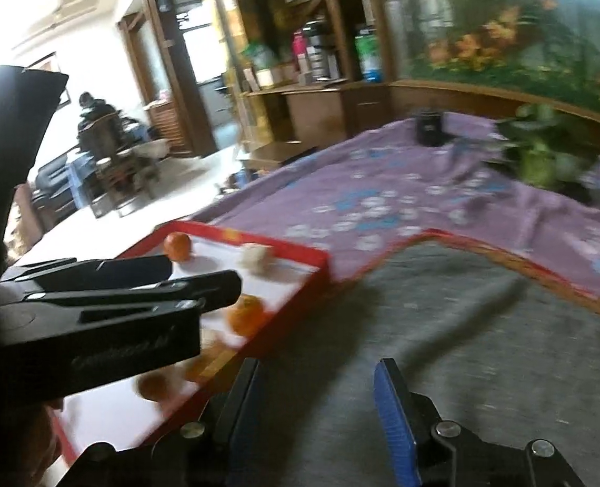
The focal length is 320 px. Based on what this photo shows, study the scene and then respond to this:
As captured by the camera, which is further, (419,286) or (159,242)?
(159,242)

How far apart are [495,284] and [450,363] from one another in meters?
0.09

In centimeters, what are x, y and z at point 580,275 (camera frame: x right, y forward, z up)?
(25.6, 21.4, -1.9)

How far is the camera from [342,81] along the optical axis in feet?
5.13

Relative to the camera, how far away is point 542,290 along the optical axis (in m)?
0.21

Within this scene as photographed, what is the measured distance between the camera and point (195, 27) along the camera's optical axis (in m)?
3.68

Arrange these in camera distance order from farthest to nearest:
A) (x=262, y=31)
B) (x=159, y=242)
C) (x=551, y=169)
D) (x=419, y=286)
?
(x=262, y=31)
(x=159, y=242)
(x=551, y=169)
(x=419, y=286)

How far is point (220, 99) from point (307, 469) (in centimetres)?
471.8

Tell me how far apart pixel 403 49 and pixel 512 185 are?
1270mm

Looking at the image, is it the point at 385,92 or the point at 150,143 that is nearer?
the point at 385,92

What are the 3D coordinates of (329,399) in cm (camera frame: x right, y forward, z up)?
(1.8, 18.6, -9.7)

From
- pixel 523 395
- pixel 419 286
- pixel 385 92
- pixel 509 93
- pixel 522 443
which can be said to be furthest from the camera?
pixel 385 92

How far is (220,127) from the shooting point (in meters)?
4.09

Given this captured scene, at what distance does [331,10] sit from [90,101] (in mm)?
2447

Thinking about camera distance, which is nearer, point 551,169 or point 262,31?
point 551,169

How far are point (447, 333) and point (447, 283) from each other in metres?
0.05

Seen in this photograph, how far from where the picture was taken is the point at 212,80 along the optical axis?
401.6cm

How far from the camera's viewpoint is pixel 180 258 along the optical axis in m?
0.36

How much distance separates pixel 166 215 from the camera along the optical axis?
253.1 cm

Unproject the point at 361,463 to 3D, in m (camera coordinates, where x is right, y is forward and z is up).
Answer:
(0.033, 0.147, -0.121)

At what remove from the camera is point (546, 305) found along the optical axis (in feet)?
0.65

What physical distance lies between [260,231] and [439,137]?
0.36 meters

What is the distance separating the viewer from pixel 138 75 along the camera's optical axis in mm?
3882
